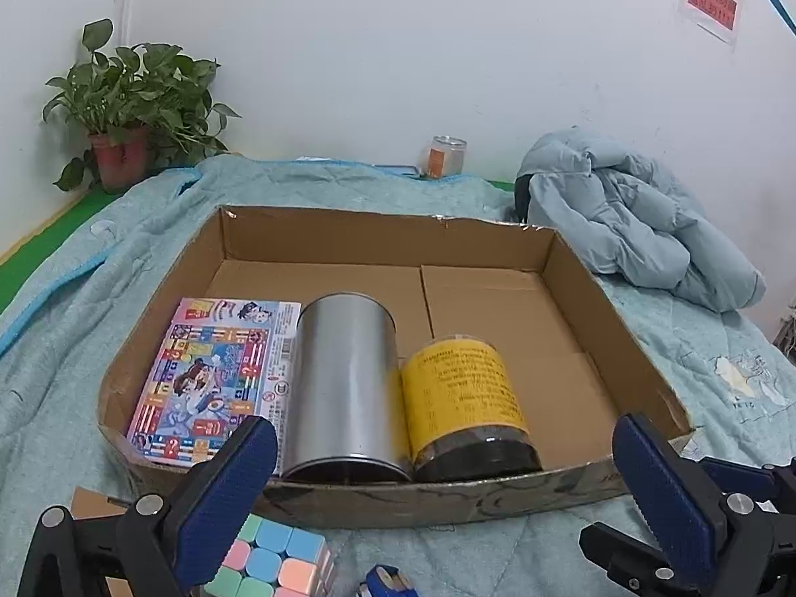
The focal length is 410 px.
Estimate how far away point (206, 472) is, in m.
0.07
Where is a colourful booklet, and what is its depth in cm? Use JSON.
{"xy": [215, 368], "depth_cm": 29.8}
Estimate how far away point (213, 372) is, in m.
0.29
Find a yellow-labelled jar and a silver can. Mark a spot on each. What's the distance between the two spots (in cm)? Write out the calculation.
Yellow-labelled jar: pixel (466, 401), depth ≈ 26.1 cm
Silver can: pixel (344, 388), depth ≈ 25.7 cm
Gap across the image ≈ 8.1 cm
Depth gap = 26.1 - 25.7 = 0.4 cm
Straight-line distance = √(gap across the image² + depth gap²) = √(8.1² + 0.4²) = 8.1 cm
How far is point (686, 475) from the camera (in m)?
0.07
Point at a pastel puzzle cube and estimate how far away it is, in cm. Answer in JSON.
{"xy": [268, 573], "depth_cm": 16.6}
